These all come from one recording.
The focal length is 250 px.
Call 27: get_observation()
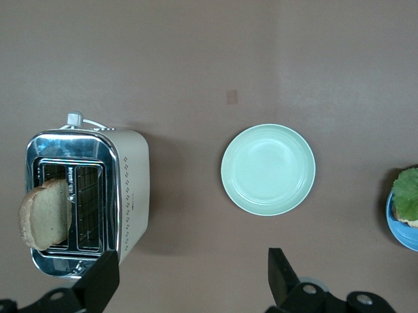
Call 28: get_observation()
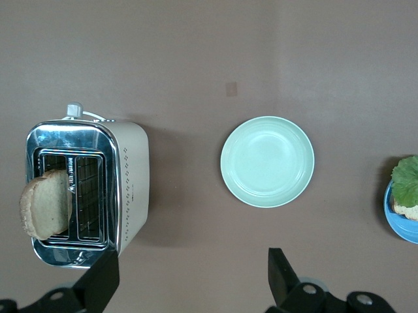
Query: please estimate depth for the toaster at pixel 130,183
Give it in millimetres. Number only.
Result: 445
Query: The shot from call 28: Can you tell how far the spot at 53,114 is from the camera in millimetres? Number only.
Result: 568
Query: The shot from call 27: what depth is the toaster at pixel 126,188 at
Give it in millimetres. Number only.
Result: 426
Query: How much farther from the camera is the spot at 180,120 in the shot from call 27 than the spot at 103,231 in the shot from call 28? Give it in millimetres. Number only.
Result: 142
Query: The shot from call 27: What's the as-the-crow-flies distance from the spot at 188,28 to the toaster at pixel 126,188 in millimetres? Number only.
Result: 355
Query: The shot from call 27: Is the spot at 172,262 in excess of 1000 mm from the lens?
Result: No.
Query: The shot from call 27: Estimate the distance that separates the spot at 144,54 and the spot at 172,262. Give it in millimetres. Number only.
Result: 477
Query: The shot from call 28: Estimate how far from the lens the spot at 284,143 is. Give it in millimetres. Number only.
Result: 545
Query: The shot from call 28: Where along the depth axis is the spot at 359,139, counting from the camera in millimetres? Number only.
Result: 546
